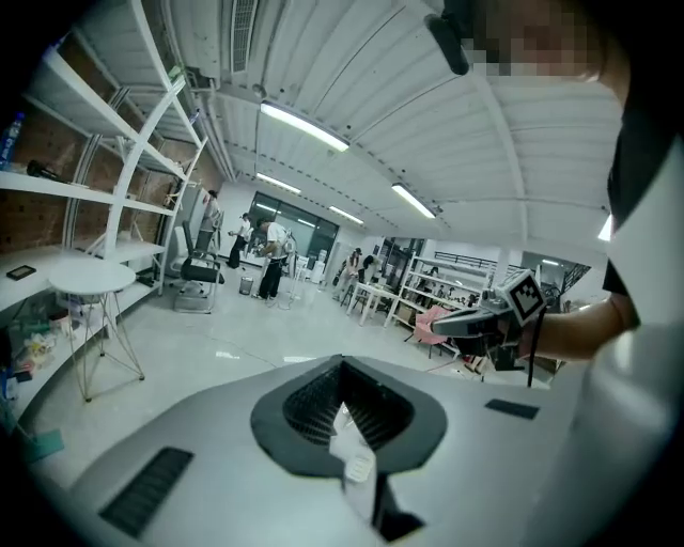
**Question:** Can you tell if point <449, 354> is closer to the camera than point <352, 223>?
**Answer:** Yes.

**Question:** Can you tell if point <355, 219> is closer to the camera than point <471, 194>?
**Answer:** No.

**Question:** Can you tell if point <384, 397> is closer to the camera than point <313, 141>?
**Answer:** Yes.

